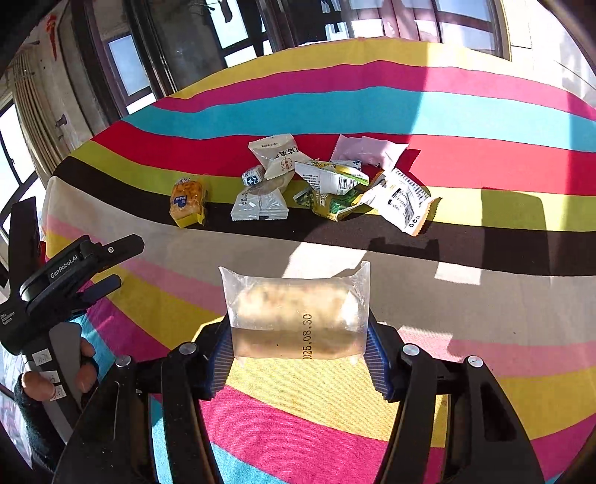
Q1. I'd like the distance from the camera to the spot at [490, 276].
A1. Close to 5.0 inches.

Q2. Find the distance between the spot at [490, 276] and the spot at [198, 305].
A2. Best guess: 9.2 inches.

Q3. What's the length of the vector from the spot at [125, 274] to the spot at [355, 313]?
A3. Best guess: 10.8 inches.

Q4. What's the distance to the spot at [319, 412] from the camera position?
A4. It's 4.1 inches away.

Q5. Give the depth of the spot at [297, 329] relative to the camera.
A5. The camera is 3.9 inches from the spot at [297, 329].

